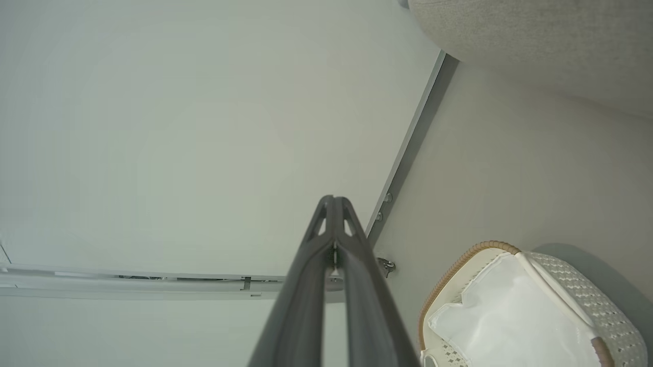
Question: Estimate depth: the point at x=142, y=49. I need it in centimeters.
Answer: It's about 52.9 cm away.

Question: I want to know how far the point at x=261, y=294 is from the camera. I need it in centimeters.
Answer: Roughly 85.4 cm from the viewpoint.

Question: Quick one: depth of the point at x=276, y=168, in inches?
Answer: The depth is 29.0 in.

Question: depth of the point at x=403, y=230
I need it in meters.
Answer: The depth is 0.839 m.

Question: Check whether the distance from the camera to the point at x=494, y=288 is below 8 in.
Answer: nope

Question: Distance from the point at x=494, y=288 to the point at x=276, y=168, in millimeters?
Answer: Somewhere around 584 mm.

